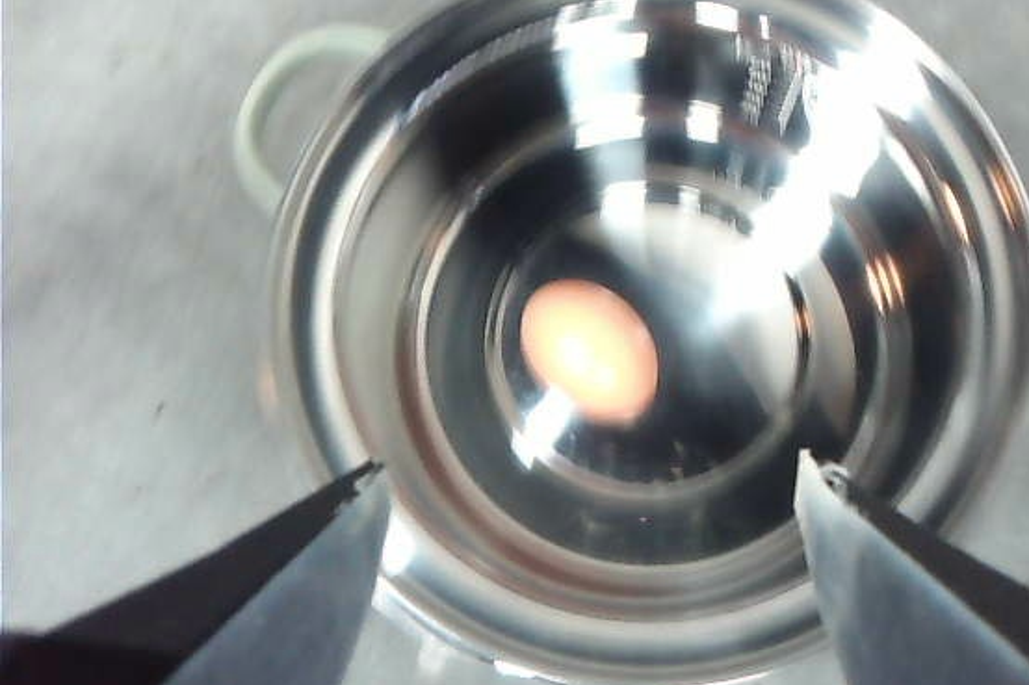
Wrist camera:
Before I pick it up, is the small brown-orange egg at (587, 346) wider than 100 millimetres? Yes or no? no
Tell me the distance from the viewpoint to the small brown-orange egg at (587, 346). 34.6 centimetres.
